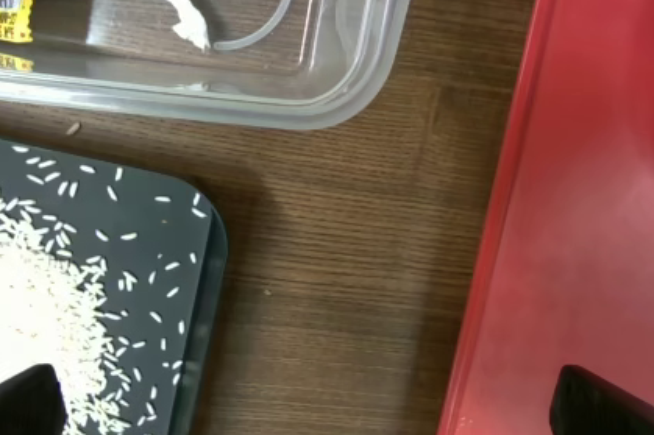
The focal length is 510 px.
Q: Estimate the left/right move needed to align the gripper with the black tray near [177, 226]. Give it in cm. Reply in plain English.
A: To line the gripper up with the black tray near [177, 226], it needs to move 5.6 centimetres to the left.
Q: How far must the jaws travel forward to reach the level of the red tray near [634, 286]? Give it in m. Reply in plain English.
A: For the fingertips to be even with the red tray near [634, 286], the arm must advance 0.131 metres.
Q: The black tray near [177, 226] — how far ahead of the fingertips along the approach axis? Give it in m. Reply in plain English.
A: To be level with the black tray near [177, 226], the gripper must still advance 0.119 metres.
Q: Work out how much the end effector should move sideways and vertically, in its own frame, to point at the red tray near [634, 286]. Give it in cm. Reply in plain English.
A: In the end effector's frame, pointing the fingers straight at the red tray near [634, 286] calls for a shift of 15.6 centimetres to the right and 6.6 centimetres down.
